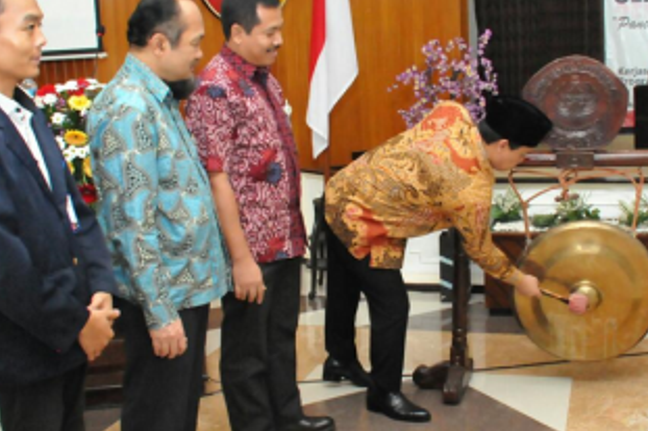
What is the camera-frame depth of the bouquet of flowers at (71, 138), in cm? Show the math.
Edges: (94, 78), (86, 203)
True size parallel to the image plane ≈ 39.4 cm
Apparent size = sqrt((94 - 86)^2 + (203 - 78)^2) = 125 px
Focal length ≈ 870 px
Distance from the camera = focal length * true size / apparent size = 870 * 39.4 / 125 = 274.2 cm
